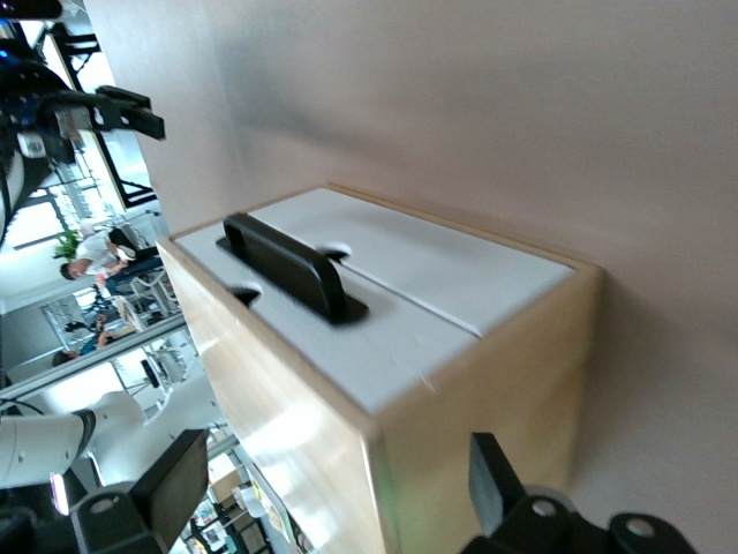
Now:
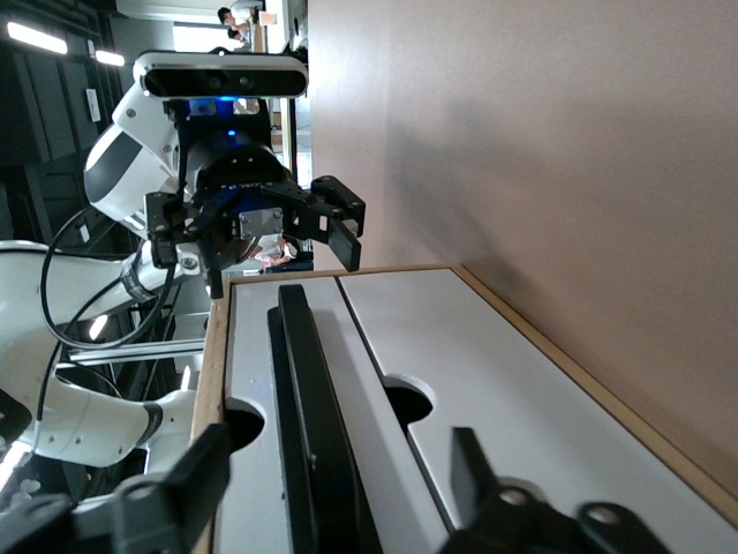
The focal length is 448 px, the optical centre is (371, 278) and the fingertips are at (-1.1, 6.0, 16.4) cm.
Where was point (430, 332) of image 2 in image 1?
[329, 221]
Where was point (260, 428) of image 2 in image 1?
[258, 296]
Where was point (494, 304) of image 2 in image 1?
[362, 198]
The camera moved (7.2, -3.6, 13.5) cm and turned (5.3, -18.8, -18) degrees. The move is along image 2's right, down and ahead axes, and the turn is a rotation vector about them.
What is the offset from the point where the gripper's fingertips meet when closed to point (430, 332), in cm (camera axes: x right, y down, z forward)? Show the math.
In image 1: (329, 221)
Lens distortion: small
With the camera's turn undone = (329, 221) rotated by (-5.3, 18.8, 18) degrees = (489, 274)
Shift in x = 489 - 430 = 59 px
Pixels from centre = 489 - 371 = 118 px
Depth = (focal length · move right - pixels from centre · move ahead) / shift = (448 · 7.2 - 118 · 13.5) / 59 = (3225.6 - 1593) / 59 = 1632.6 / 59 = 27.7 cm
Right of the camera = (x - centre x) · depth / focal length = (430 - 371) · 27.7 / 448 = 3.6 cm
Down from the camera = (y - centre y) · depth / focal length = (332 - 278) · 27.7 / 448 = 3.3 cm
From the fingertips = (right, down, depth) - fingertips = (3.6, 3.3, 27.7) - (-1.1, 6.0, 16.4) = (4.7, -2.7, 11.3) cm
Between the fingers? no
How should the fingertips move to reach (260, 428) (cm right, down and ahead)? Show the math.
In image 1: (258, 296)
Lens distortion: small
With the camera's turn undone = (258, 296) rotated by (-5.3, 18.8, 18) degrees = (398, 324)
Shift in x = 398 - 260 = 138 px
Pixels from centre = 398 - 371 = 27 px
Depth = (focal length · move right - pixels from centre · move ahead) / shift = (448 · 7.2 - 27 · 13.5) / 138 = (3225.6 - 364.5) / 138 = 2861.1 / 138 = 20.7 cm
Right of the camera = (x - centre x) · depth / focal length = (260 - 371) · 20.7 / 448 = -5.1 cm
Down from the camera = (y - centre y) · depth / focal length = (428 - 278) · 20.7 / 448 = 6.9 cm
From the fingertips = (right, down, depth) - fingertips = (-5.1, 6.9, 20.7) - (-1.1, 6.0, 16.4) = (-4.0, 0.9, 4.3) cm
Between the fingers? no
